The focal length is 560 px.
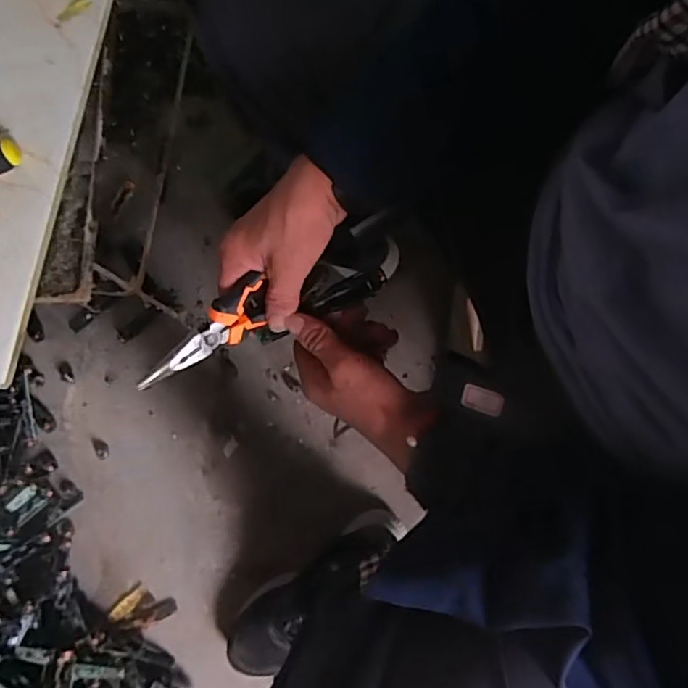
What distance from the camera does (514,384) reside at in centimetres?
35.9

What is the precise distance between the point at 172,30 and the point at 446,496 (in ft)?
2.67

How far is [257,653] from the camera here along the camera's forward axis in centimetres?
71.9

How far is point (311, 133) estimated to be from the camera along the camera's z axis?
472 millimetres

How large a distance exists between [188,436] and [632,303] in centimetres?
64.8

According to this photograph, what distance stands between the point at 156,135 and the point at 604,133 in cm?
74.2

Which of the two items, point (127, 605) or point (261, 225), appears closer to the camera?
point (261, 225)

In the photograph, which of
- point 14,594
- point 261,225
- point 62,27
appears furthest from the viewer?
point 14,594

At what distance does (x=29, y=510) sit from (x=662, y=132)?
83.2 cm

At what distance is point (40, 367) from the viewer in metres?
0.81

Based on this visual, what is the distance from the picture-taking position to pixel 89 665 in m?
0.73

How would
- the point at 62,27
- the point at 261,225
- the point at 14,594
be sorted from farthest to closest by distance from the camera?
the point at 14,594, the point at 62,27, the point at 261,225

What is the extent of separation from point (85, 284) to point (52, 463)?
1.619 feet

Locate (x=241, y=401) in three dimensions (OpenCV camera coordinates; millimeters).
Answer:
(-147, 71, 797)

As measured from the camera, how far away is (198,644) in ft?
2.50

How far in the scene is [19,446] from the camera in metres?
0.79

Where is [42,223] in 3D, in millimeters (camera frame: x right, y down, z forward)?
(-222, -91, 394)

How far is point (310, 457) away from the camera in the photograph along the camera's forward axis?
79.0 centimetres

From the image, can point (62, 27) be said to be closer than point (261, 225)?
No

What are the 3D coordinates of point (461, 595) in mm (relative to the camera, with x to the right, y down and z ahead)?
(60, 127, 317)

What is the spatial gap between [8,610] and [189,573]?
218 millimetres

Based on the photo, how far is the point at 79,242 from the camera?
40.1 cm

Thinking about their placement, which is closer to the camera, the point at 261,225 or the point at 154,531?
the point at 261,225
